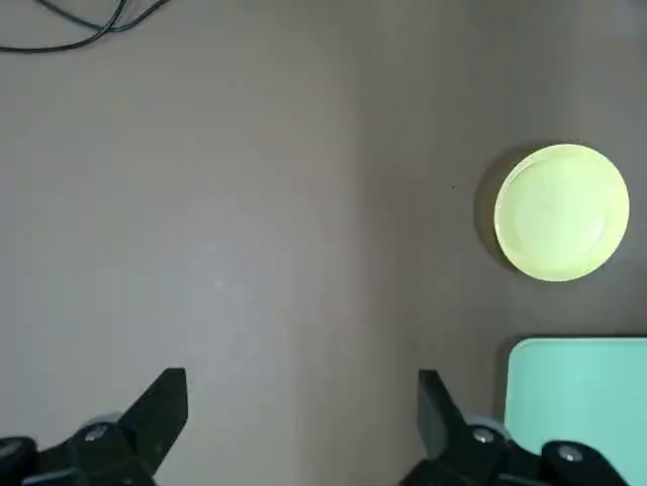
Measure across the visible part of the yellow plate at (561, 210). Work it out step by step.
Real size ≈ 18.8 cm
Opposite edges: (561, 144), (561, 281)
Apparent size = 281 - 144 = 137 px
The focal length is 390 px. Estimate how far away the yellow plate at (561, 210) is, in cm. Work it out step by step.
Distance from the camera = focal length * real size / apparent size = 390 * 18.8 / 137 = 53.5 cm
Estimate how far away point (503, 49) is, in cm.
51.9
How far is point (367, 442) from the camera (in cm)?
58.2
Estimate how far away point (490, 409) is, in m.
0.579
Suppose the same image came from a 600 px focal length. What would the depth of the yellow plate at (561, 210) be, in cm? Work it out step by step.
Distance from the camera = focal length * real size / apparent size = 600 * 18.8 / 137 = 82.3 cm
